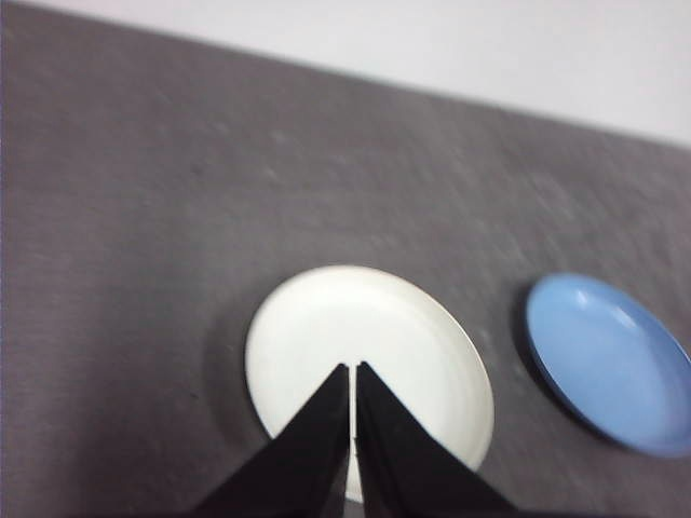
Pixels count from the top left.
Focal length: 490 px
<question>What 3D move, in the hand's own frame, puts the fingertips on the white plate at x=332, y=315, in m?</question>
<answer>0.020m left, 0.125m down, 0.279m forward</answer>
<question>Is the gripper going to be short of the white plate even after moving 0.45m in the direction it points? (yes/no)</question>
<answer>no</answer>
